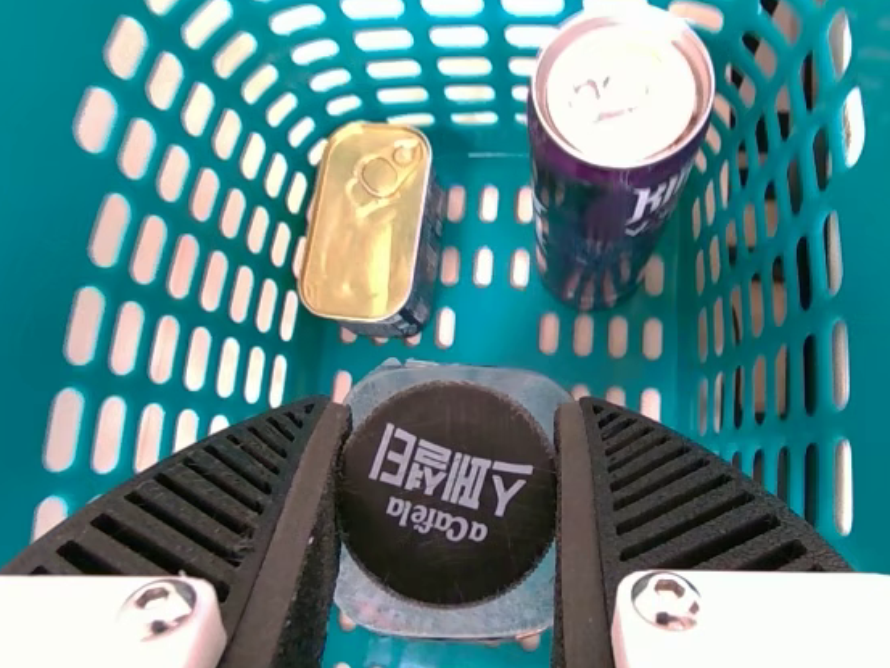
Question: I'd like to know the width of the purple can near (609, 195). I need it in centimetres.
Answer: 5.5

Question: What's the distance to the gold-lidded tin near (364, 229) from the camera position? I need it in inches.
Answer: 12.0

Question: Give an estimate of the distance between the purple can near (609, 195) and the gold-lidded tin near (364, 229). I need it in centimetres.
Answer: 14.5

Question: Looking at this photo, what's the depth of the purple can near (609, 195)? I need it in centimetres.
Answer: 19.9

